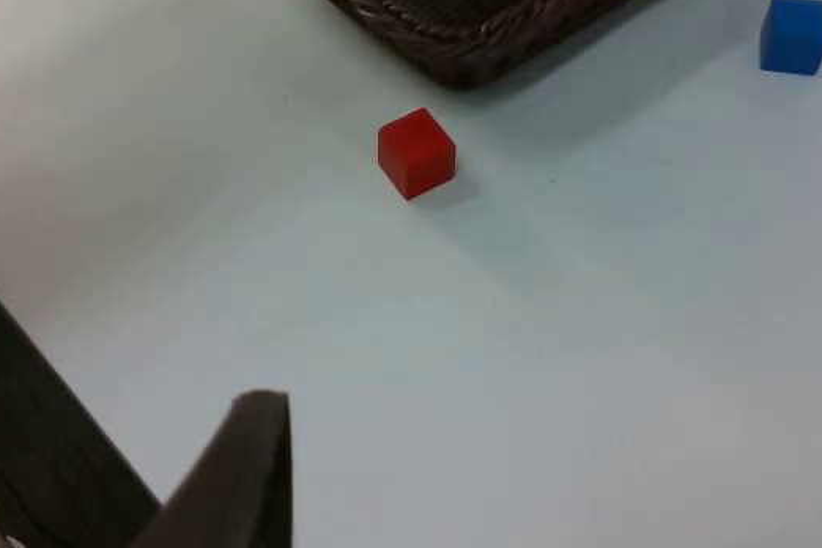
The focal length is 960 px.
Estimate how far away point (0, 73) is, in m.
0.564
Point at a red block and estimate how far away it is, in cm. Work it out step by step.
Pixel: (414, 145)
Endpoints: (399, 118), (432, 186)
Size in pixels = sqrt((432 - 399)^2 + (186 - 118)^2) = 76 px
True size ≈ 3.8 cm
Distance from the camera = focal length * true size / size in pixels = 960 * 3.8 / 76 = 48.0 cm
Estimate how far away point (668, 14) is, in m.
0.557
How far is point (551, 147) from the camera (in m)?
0.502
